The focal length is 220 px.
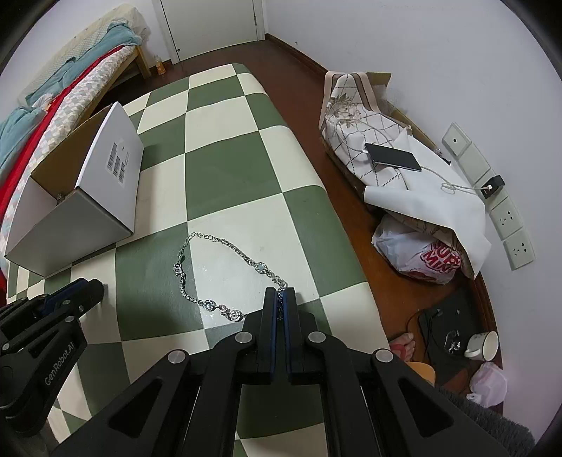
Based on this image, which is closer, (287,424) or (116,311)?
(287,424)

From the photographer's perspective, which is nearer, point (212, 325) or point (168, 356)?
point (168, 356)

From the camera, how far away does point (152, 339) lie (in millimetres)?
120

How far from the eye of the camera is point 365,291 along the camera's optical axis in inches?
5.07

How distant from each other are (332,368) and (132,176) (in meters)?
0.212

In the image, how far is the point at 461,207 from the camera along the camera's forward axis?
1.133ft

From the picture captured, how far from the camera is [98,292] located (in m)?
0.124

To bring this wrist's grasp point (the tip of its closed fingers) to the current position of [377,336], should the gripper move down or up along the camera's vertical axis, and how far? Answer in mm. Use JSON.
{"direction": "down", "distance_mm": 25}

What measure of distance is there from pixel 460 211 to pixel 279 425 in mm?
490

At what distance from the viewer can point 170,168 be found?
17.8 cm

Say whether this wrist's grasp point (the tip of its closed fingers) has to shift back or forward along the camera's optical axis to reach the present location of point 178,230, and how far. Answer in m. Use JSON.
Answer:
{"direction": "forward", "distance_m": 0.022}

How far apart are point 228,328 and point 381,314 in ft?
1.685

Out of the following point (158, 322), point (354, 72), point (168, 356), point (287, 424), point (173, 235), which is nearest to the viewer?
point (168, 356)

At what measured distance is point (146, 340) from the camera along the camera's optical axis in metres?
0.119

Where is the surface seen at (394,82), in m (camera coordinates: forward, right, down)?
(0.542, 0.413, -0.563)

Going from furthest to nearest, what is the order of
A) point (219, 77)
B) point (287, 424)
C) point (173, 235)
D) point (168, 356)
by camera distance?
point (219, 77) → point (173, 235) → point (287, 424) → point (168, 356)

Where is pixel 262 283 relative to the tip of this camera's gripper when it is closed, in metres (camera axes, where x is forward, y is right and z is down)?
(0.004, -0.012, -0.009)

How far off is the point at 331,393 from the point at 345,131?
0.583 metres

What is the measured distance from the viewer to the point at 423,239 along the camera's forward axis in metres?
0.437

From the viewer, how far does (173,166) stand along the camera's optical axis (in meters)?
0.179

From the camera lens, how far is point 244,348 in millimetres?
73

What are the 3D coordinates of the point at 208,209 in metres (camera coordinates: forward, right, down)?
(0.157, -0.054, -0.022)

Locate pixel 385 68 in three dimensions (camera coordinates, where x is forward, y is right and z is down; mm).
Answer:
(541, 392, -633)

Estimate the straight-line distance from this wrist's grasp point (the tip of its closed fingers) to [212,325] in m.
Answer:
0.047

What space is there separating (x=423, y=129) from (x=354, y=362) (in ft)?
2.492

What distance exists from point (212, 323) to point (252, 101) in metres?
0.231

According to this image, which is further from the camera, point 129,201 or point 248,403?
point 129,201
